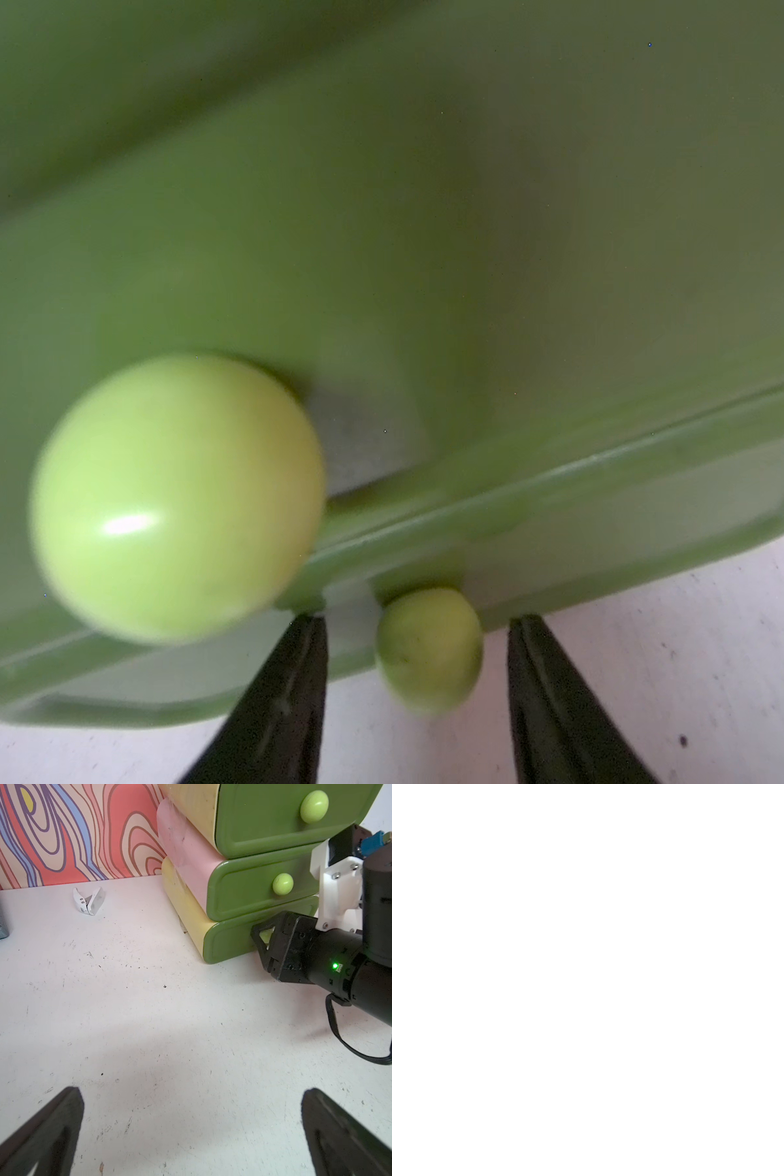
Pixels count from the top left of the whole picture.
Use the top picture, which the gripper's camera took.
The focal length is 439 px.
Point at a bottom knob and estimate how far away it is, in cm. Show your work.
Location: (429, 654)
Opposite edges: (376, 649), (482, 649)
Span in pixels = 482 − 376 = 106 px
Real span ≈ 2.3 cm
Depth = focal length × real span ÷ span in pixels = 439 × 2.3 ÷ 106 = 9.5 cm
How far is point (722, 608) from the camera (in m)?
0.12
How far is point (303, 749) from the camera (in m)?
0.08
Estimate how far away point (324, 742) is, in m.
0.13
